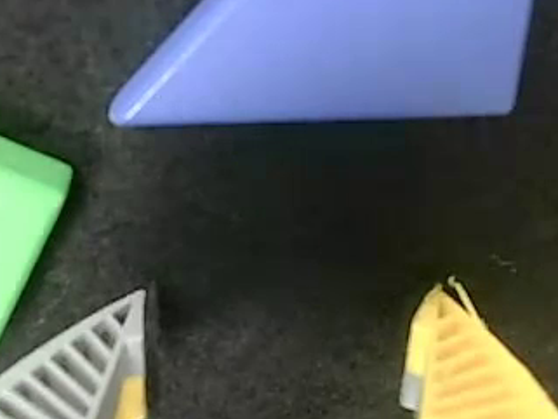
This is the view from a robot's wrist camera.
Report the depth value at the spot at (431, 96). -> 3.7 inches.
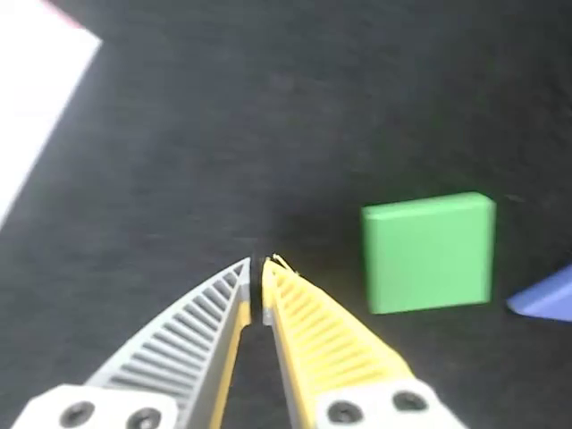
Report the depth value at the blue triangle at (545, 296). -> 4.9 inches.
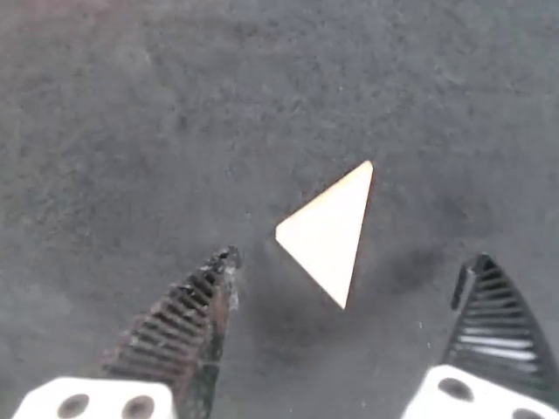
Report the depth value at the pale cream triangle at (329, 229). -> 5.4 inches.
